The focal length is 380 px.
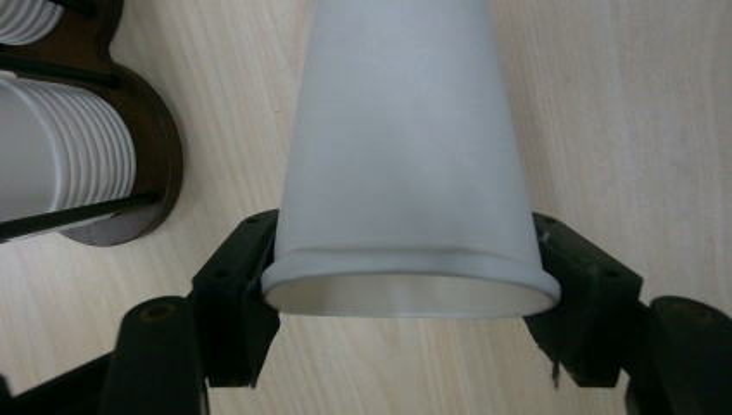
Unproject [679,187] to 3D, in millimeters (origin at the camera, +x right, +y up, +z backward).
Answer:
(147, 9, -174)

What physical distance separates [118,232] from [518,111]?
0.750 ft

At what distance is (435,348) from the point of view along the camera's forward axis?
0.209m

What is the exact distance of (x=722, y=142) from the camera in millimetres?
168

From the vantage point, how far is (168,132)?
0.664 feet

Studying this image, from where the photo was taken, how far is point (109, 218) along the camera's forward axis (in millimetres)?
215

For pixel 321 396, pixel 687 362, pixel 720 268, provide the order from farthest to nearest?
1. pixel 321 396
2. pixel 720 268
3. pixel 687 362

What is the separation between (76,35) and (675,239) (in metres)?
0.321

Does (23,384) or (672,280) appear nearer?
(672,280)

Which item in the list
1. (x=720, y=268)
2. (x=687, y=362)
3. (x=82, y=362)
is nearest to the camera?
(x=687, y=362)

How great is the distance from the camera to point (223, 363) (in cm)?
6.7

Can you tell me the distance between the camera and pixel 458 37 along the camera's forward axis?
0.227ft

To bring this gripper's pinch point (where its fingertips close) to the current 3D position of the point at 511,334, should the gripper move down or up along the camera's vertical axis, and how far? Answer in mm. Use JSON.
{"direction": "down", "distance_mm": 60}

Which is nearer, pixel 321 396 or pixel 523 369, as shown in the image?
pixel 523 369

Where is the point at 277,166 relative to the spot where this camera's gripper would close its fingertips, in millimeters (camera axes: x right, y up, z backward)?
(-58, 30, -92)

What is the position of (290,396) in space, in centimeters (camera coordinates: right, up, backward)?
(-4.7, -11.7, -23.1)

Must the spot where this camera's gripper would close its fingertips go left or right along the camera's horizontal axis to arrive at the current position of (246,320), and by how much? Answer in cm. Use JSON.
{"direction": "left", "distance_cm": 3.0}

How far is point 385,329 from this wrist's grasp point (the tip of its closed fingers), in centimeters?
11.6

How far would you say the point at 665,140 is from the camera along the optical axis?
0.564 feet

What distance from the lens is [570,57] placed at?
0.172m

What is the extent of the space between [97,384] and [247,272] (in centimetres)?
2.8

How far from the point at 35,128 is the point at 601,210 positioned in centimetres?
25.7

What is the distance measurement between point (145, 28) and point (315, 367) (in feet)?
0.704

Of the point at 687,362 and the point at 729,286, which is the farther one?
the point at 729,286

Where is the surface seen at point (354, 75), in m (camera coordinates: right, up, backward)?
(-0.002, 0.023, -0.065)

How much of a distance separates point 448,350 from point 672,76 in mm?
171

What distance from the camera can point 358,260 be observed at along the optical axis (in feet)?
0.161
